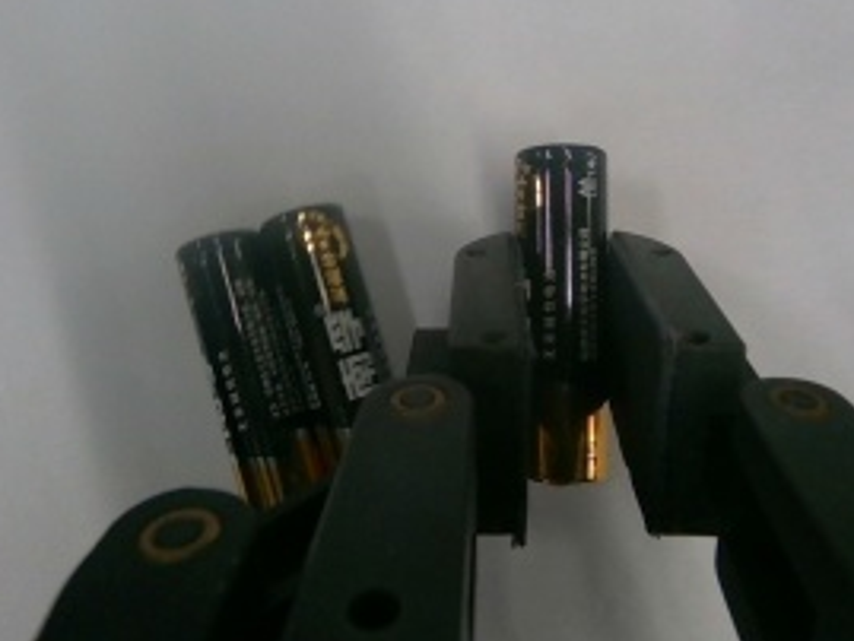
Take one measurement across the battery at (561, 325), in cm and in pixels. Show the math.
Actual size ≈ 4.5 cm
Endpoints: (559, 144), (563, 483)
Size in pixels = √((563 − 559)² + (483 − 144)²) = 339 px
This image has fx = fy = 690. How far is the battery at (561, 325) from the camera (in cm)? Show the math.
Depth = focal length × actual size / size in pixels = 690 × 4.5 / 339 = 9.2 cm
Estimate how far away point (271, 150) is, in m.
0.124
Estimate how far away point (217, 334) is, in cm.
10.7
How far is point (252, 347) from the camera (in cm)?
10.6
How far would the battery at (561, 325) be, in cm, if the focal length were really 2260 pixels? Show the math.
Depth = focal length × actual size / size in pixels = 2260 × 4.5 / 339 = 30.0 cm
